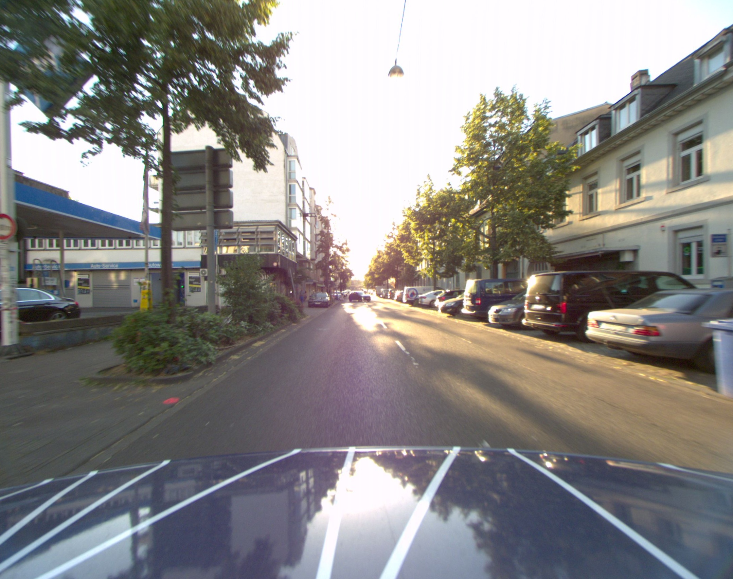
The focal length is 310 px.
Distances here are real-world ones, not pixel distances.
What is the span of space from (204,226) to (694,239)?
16793 mm

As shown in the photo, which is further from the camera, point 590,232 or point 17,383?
point 590,232

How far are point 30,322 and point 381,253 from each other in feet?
197

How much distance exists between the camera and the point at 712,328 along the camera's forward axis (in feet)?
17.6

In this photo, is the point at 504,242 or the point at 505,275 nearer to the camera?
the point at 504,242

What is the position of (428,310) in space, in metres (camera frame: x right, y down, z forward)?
(4.77, 1.66, 24.41)

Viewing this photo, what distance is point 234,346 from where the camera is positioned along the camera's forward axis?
771 cm

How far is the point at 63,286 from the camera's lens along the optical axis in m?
13.3

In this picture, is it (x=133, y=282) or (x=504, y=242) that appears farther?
(x=133, y=282)

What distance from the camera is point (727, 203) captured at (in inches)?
422

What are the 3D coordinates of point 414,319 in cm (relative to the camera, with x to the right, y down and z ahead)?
(262, 166, 1733)

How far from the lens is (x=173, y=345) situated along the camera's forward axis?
5351 mm

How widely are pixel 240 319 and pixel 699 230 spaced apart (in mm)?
16287

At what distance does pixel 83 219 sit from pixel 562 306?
16.4 metres

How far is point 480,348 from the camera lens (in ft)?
28.7

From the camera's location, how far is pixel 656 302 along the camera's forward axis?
658cm

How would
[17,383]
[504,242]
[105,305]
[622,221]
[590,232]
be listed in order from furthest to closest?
[105,305]
[504,242]
[590,232]
[622,221]
[17,383]

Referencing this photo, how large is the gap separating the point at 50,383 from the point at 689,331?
1096 cm

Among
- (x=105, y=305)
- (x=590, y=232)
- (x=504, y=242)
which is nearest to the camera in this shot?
(x=590, y=232)

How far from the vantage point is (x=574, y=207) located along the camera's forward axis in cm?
1791

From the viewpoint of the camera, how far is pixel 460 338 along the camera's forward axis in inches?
417

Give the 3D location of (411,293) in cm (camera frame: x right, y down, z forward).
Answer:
(437, 39, 3107)

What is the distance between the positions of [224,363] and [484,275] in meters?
27.7
